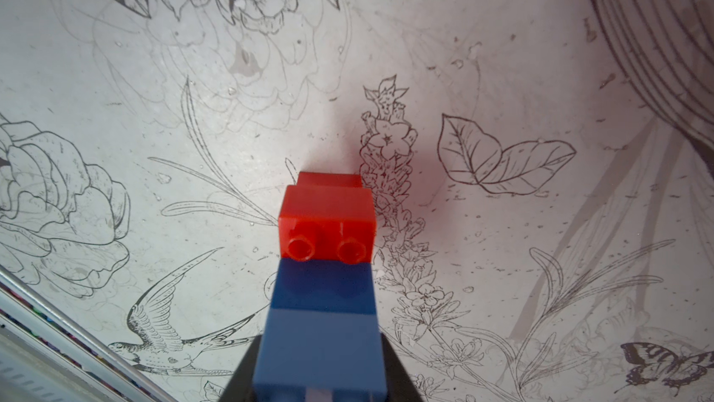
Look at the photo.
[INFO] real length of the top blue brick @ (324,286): 3.1 cm.
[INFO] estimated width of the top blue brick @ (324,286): 1.6 cm.
